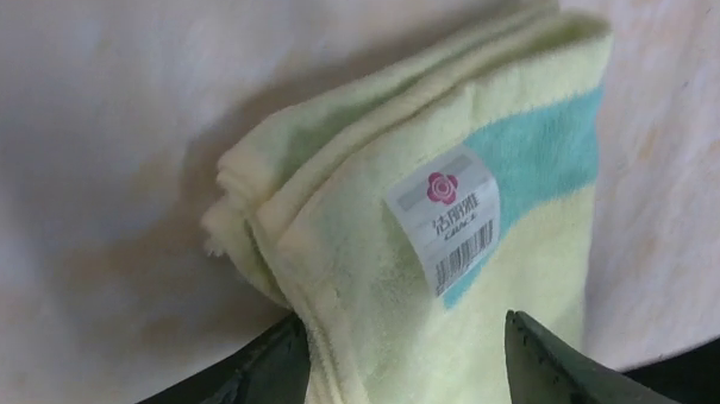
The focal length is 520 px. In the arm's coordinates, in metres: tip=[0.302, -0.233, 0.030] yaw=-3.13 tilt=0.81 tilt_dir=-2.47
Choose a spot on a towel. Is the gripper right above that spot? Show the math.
Towel: at (401, 219)
Spot straight below the gripper: (392, 316)
Offset right in the picture ≈ 0.001 m
Offset up in the picture ≈ 0.032 m
Picture right, in the arm's axes = (cos(yaw), sin(yaw)) = (cos(-3.13), sin(-3.13)) = (-1.000, -0.012)
Picture up, in the arm's axes = (-sin(yaw), cos(yaw)) = (0.012, -1.000)
Move = offset right · picture right + offset up · picture up = 0.001 · (-1.000, -0.012) + 0.032 · (0.012, -1.000) = (-0.001, -0.032) m
Target = tip + move = (0.302, -0.233) + (-0.001, -0.032) = (0.301, -0.265) m
Length of the move = √((-0.001)² + (-0.032)²) = 0.032 m
Lined up (within 0.02 m)? 0.032 ≥ 0.02, so no
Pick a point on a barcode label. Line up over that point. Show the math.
Barcode label: at (450, 269)
Spot straight below the gripper: (392, 316)
Offset right in the picture ≈ 0.021 m
Offset up in the picture ≈ 0.011 m
Picture right, in the arm's axes = (cos(yaw), sin(yaw)) = (cos(-3.13), sin(-3.13)) = (-1.000, -0.012)
Picture up, in the arm's axes = (-sin(yaw), cos(yaw)) = (0.012, -1.000)
Move = offset right · picture right + offset up · picture up = 0.021 · (-1.000, -0.012) + 0.011 · (0.012, -1.000) = (-0.021, -0.011) m
Target = tip + move = (0.302, -0.233) + (-0.021, -0.011) = (0.281, -0.244) m
Length of the move = √((-0.021)² + (-0.011)²) = 0.024 m
Lined up before the move (within 0.02 m)? 0.024 ≥ 0.02, so no
